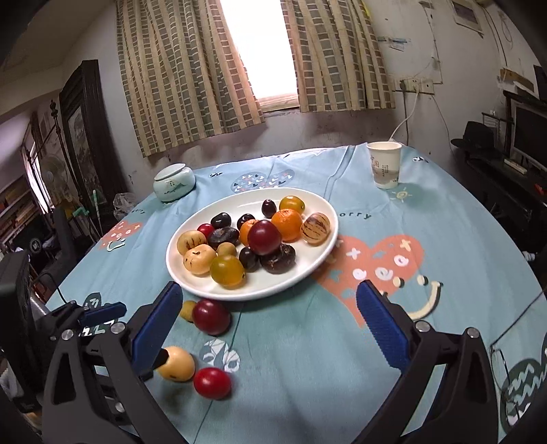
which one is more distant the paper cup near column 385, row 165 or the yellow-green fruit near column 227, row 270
The paper cup.
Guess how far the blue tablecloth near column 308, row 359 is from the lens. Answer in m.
0.157m.
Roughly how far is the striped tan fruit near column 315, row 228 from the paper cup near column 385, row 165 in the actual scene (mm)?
212mm.
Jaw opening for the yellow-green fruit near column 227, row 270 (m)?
0.041m.
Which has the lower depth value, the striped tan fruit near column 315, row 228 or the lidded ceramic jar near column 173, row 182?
The striped tan fruit.
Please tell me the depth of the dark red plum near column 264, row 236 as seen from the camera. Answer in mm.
231mm.
